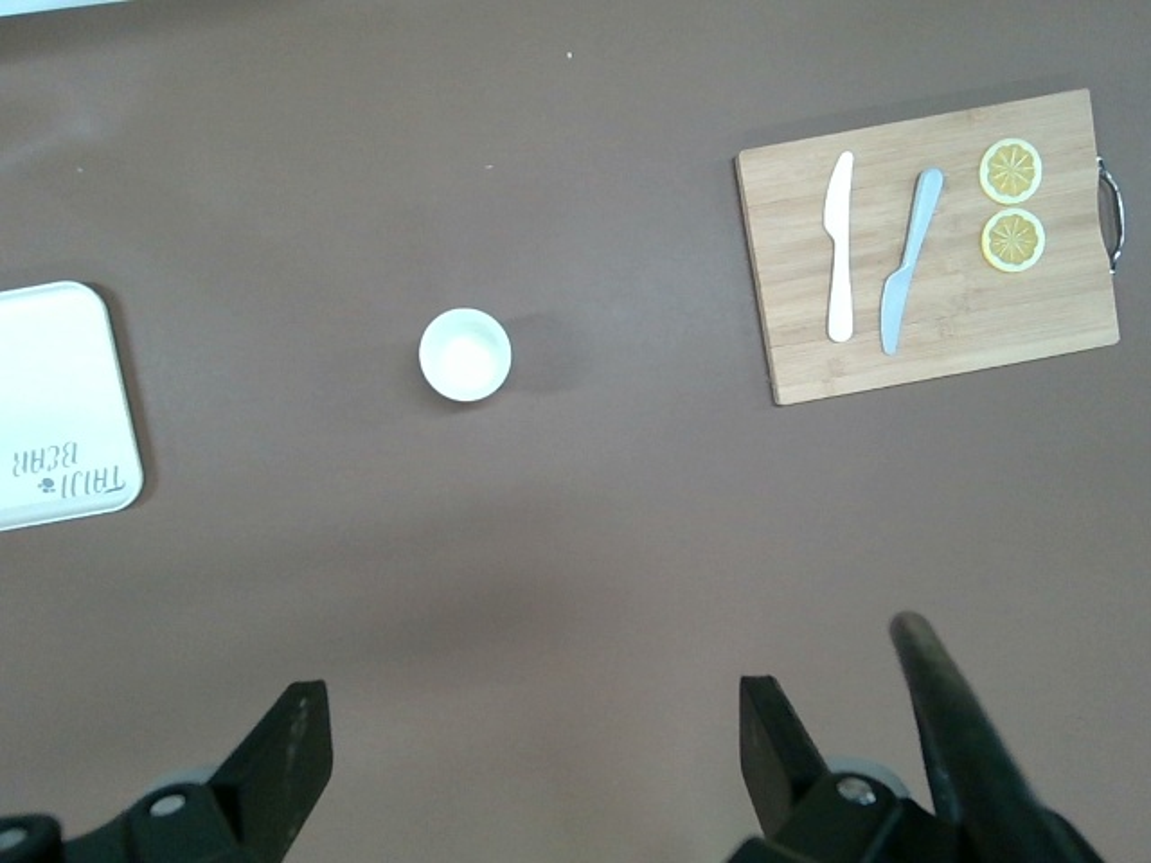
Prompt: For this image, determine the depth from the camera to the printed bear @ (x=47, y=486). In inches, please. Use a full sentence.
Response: The camera is separated from the printed bear @ (x=47, y=486) by 26.1in.

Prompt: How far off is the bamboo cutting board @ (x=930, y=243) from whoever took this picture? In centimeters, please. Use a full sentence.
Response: The z-distance from the camera to the bamboo cutting board @ (x=930, y=243) is 63.8cm.

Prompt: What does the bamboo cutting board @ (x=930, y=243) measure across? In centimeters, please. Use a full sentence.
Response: Side to side, the width of the bamboo cutting board @ (x=930, y=243) is about 32.7cm.

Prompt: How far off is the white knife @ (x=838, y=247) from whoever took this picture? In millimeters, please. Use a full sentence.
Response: Seen from the camera, the white knife @ (x=838, y=247) lies at a depth of 636mm.

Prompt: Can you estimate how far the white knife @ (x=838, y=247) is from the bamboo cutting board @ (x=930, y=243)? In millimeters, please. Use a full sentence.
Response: A straight line from the bamboo cutting board @ (x=930, y=243) to the white knife @ (x=838, y=247) would be 86mm long.

